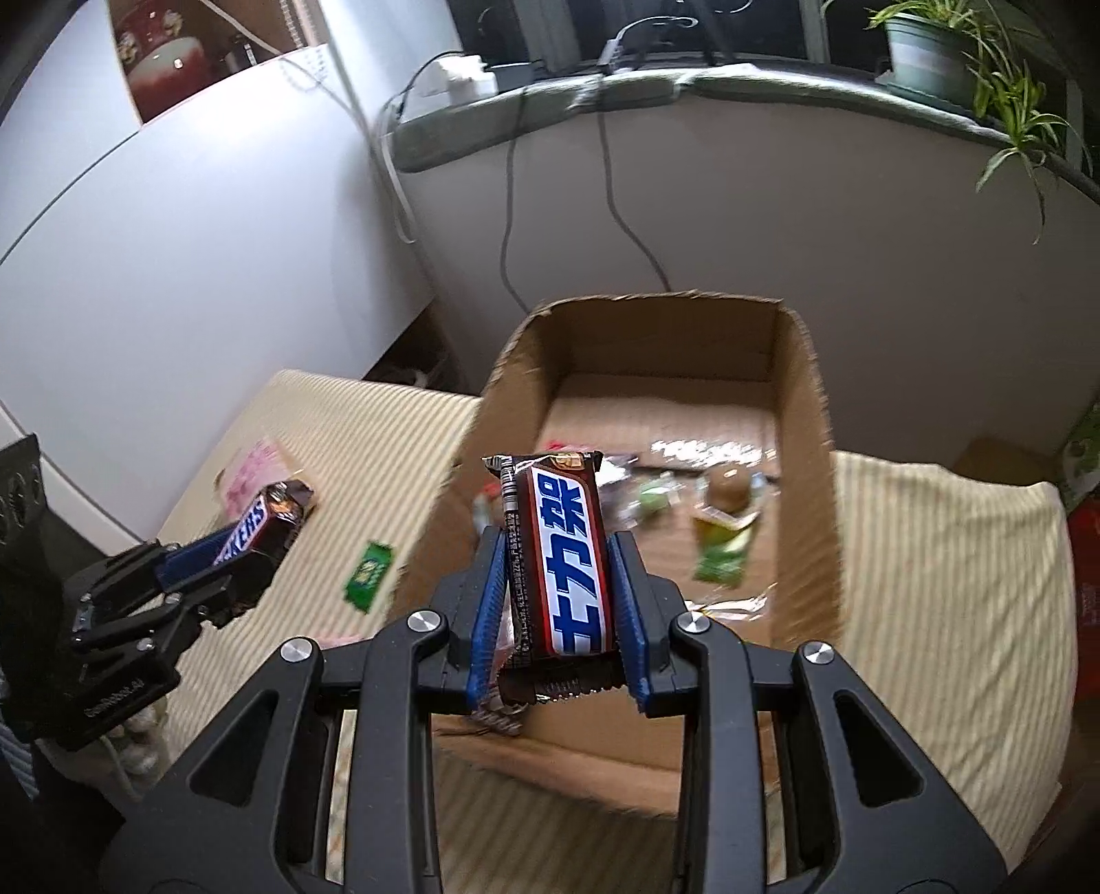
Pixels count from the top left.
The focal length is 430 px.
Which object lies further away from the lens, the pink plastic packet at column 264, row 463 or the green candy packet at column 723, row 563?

the pink plastic packet

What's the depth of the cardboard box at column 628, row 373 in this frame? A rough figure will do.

30 cm

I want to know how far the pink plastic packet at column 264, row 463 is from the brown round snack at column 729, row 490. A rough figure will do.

33 cm

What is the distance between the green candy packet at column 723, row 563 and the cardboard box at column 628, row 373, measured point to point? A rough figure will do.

15 cm

